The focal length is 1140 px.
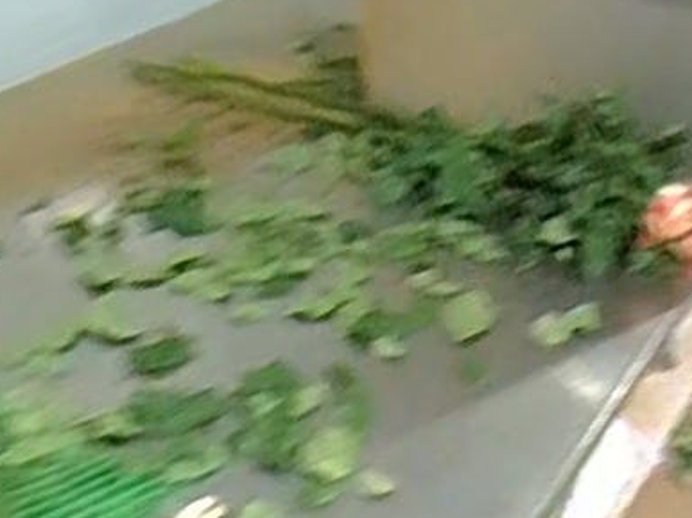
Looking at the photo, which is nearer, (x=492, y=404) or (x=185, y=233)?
(x=492, y=404)

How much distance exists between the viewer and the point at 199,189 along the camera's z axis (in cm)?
128.9

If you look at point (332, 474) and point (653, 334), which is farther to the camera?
point (653, 334)

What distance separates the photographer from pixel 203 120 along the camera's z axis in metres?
1.460

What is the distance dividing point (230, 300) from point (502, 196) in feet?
1.131

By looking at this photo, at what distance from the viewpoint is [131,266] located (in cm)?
121.3

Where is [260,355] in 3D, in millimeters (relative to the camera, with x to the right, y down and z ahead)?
(-78, 89, 1061)

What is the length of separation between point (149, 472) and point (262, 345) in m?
0.186

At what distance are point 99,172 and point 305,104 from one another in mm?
262

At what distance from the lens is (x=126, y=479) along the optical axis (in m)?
0.904

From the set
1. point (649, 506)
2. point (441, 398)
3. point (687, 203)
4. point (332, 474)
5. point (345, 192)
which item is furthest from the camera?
point (649, 506)

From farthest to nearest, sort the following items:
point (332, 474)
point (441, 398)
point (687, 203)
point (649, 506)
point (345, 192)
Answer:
point (649, 506)
point (345, 192)
point (687, 203)
point (441, 398)
point (332, 474)

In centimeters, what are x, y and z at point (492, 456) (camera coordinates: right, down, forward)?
(13.2, 17.9, 102.6)

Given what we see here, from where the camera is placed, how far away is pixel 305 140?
1.406 meters

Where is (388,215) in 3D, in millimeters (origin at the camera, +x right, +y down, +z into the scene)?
(52, -52, 1395)

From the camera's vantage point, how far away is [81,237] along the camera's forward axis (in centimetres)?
123.0

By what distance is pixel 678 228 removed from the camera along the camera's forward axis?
117.7cm

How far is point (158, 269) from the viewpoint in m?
1.209

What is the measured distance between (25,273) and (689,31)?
0.734 meters

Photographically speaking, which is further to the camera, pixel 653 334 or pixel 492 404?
pixel 653 334

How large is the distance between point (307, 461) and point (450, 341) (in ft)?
0.689

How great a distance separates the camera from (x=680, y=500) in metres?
1.861

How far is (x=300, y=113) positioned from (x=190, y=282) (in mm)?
324
